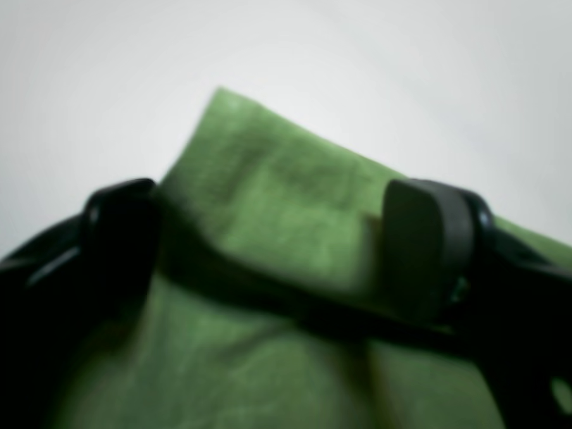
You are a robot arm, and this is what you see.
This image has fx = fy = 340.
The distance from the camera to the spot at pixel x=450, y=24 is 22.7 centimeters.
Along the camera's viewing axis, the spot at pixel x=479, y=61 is 21.9 centimeters out.
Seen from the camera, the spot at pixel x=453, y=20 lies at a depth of 22.9 centimeters.
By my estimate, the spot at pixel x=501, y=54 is 22.6 centimeters from the camera.
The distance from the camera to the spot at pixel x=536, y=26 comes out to 24.5 centimeters.
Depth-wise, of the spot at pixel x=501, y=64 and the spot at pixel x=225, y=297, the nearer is the spot at pixel x=225, y=297.
